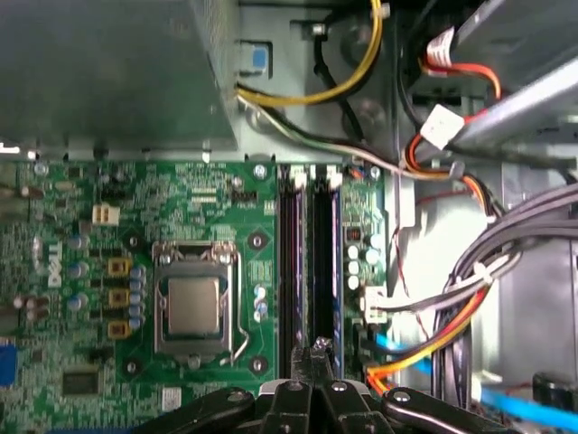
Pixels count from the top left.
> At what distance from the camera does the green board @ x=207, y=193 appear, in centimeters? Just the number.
22
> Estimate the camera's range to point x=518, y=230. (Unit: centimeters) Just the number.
17
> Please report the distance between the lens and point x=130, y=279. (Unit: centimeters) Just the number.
21
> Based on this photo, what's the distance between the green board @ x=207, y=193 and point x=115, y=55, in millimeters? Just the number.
117
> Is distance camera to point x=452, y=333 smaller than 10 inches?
yes
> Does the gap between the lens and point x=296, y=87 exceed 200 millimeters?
yes
